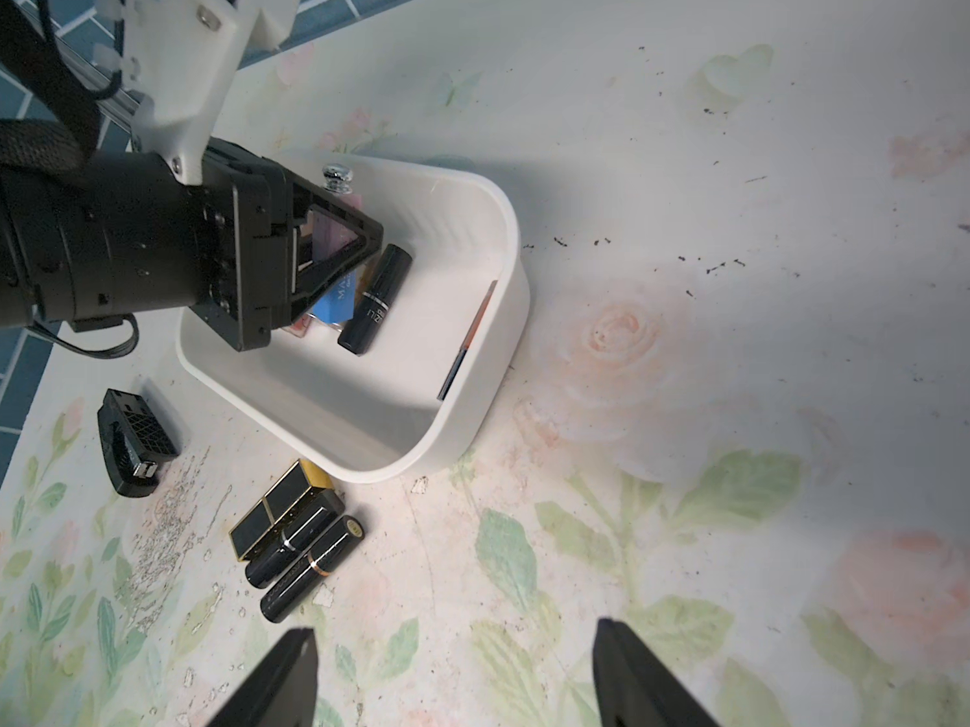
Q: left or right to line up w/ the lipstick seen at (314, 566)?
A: left
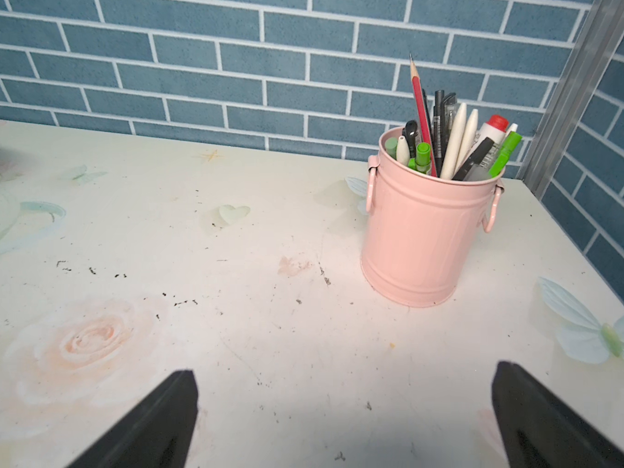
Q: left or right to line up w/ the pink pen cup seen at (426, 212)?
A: right
